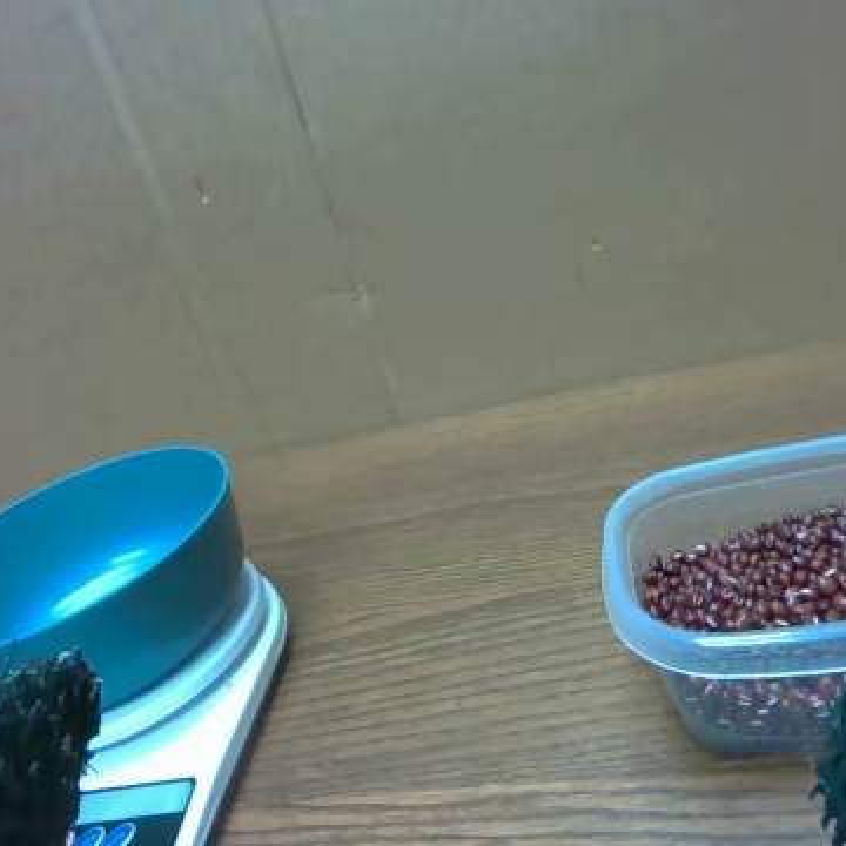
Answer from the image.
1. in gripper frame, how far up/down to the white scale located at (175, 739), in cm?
Go 20.6 cm down.
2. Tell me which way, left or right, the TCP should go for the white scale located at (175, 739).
Should be left.
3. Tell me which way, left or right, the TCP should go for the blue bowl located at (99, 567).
Should be left.
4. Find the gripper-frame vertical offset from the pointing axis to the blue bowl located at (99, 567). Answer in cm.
You'd move 19.5 cm down.
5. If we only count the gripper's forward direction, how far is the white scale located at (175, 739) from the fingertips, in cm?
About 18.3 cm.
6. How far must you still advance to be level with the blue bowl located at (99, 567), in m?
About 0.299 m along the axis.
